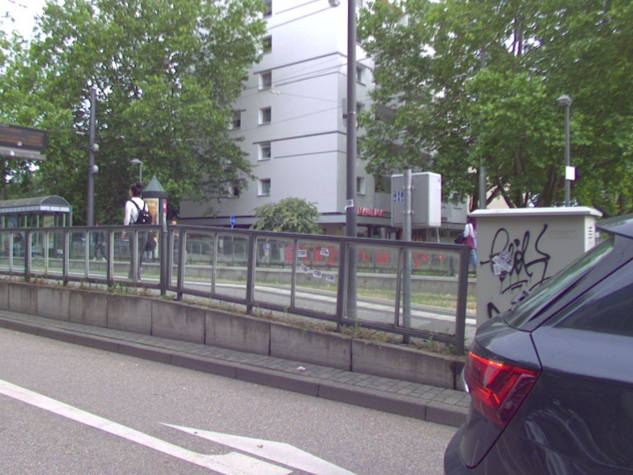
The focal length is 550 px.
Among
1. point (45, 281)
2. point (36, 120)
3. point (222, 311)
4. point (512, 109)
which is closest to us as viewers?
point (222, 311)

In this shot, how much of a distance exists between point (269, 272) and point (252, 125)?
2874cm

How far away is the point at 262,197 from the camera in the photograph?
4380cm

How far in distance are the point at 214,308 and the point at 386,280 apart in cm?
890

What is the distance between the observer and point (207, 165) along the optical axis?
38.9m

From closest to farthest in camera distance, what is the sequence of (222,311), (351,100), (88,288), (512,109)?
(351,100) < (222,311) < (88,288) < (512,109)

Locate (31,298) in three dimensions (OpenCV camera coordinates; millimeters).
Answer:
(-4724, 981, 8686)

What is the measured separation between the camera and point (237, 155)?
138 feet

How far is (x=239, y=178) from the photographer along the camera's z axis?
1765 inches

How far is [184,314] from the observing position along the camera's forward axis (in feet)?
21.8

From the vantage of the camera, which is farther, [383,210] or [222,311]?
[383,210]

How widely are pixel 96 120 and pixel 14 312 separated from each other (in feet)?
104

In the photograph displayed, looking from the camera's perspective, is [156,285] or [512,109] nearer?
[156,285]

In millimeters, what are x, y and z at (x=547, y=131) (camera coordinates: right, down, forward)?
(10484, -4741, 27061)

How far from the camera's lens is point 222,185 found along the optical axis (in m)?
45.8

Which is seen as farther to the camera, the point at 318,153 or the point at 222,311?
the point at 318,153

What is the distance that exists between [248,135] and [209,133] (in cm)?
743

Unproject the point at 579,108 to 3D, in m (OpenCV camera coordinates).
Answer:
(11.92, -5.75, 27.11)

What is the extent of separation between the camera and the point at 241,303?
6383mm

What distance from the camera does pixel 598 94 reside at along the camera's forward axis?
27.3 m

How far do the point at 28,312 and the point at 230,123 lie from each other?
3059cm

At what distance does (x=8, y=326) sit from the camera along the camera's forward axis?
27.2ft

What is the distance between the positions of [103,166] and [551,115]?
27.8 meters
